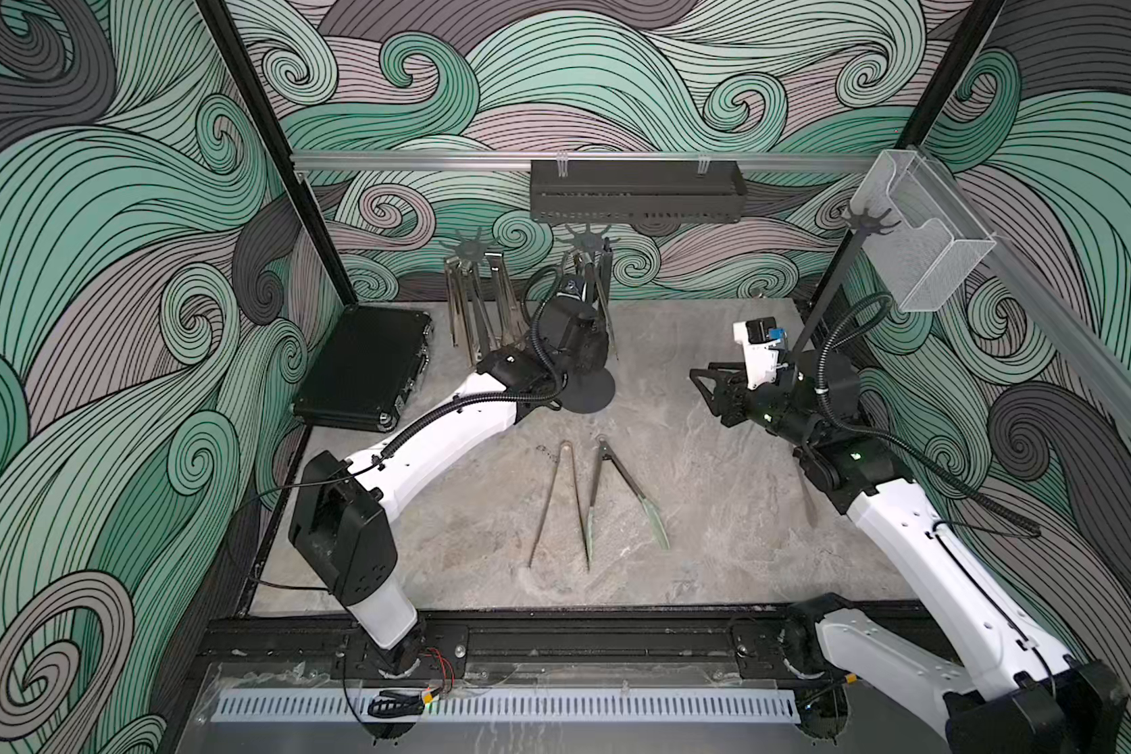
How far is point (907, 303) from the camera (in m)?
0.824
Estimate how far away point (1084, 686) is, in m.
0.395
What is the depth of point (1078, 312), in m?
0.646
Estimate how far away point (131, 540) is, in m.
0.646
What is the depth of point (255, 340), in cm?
90.4
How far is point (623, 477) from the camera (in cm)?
93.3
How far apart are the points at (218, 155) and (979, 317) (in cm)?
127.2
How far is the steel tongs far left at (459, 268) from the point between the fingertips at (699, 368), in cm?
39.3
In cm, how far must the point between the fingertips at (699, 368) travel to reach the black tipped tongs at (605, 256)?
22.8
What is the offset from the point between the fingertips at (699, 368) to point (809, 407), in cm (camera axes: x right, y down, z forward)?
7.8, 3.6, -17.8
